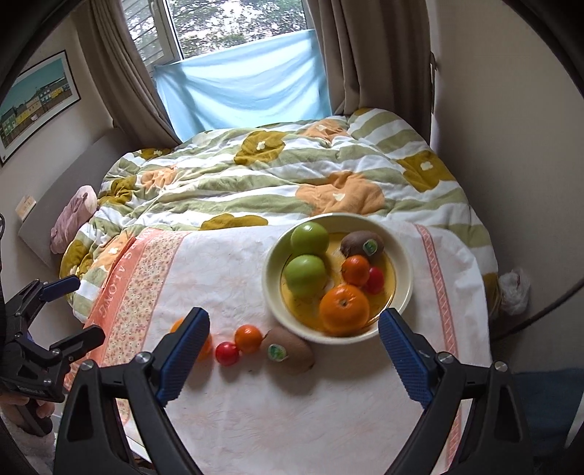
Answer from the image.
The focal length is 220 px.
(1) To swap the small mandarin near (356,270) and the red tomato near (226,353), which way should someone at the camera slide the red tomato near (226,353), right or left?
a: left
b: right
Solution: b
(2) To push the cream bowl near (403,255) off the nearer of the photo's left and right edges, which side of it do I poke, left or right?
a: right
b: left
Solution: b
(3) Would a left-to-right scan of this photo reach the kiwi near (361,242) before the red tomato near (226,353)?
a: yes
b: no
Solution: b
